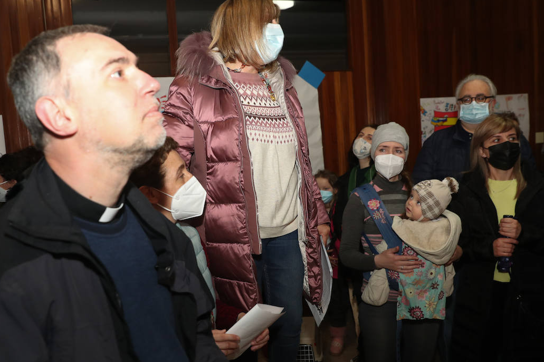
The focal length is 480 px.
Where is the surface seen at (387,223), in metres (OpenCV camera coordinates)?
(0.58, 0.21, 2.48)

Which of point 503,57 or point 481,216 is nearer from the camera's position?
point 481,216

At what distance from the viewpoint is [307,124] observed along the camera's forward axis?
5184 mm

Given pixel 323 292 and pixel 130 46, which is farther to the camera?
pixel 130 46

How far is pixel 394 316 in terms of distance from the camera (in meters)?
2.37

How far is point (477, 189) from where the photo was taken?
8.53 feet

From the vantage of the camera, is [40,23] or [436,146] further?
[40,23]

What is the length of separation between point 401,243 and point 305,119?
2.99 m

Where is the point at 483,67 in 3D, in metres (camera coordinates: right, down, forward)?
(2.48, -1.34, 5.85)

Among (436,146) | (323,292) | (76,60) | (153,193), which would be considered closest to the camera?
(76,60)

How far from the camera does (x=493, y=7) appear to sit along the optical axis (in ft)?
19.2

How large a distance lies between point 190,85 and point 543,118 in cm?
553

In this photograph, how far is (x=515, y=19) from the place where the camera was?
597 cm

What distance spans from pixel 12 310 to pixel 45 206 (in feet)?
0.70

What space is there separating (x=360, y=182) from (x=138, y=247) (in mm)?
2852

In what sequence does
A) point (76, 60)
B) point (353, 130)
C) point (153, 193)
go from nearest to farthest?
1. point (76, 60)
2. point (153, 193)
3. point (353, 130)

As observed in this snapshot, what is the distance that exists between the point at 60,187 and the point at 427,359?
196 centimetres

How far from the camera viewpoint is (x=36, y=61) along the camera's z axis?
1.02 metres

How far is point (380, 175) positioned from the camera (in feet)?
8.83

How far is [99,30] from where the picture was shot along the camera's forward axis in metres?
1.12

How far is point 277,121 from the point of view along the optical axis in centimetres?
218

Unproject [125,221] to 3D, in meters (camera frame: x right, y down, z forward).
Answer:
(-0.35, 0.10, 1.14)

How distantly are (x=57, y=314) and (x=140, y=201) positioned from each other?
0.38 meters
